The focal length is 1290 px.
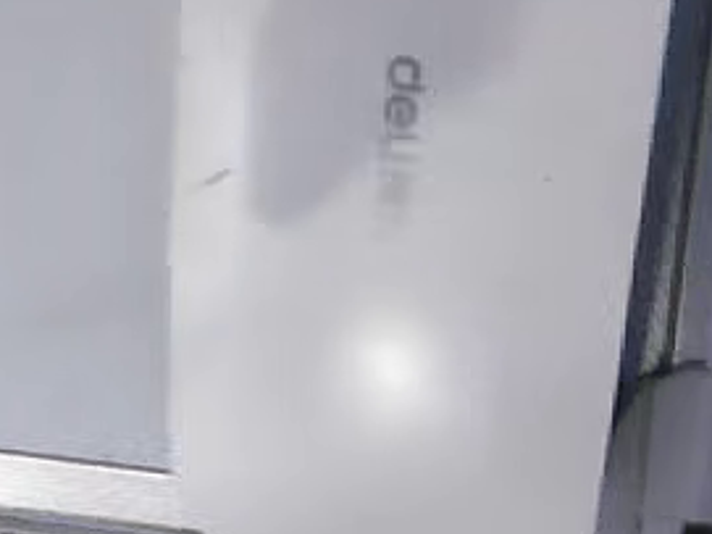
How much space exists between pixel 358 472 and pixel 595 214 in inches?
1.91

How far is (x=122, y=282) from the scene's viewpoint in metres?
0.218

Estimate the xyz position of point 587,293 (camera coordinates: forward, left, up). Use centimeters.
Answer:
(16.5, -3.0, -0.3)

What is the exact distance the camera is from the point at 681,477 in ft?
0.636

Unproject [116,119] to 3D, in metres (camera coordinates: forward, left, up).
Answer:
(0.214, 0.039, 0.024)

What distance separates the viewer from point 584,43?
158 mm

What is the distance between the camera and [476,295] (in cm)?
16.7

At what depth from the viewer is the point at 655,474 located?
19.4 centimetres

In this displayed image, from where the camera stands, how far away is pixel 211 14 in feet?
0.546

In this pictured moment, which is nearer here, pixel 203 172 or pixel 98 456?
pixel 203 172

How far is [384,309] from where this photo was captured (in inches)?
6.69

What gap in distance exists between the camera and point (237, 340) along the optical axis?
0.175 metres

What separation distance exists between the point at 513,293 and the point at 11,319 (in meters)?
0.098

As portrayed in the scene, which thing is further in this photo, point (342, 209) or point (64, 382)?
point (64, 382)

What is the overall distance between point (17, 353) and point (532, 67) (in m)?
0.110

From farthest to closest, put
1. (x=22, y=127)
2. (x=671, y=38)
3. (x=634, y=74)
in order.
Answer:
1. (x=22, y=127)
2. (x=671, y=38)
3. (x=634, y=74)

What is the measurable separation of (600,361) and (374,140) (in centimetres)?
4.1

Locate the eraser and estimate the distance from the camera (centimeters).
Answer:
(413, 209), 16.6 centimeters
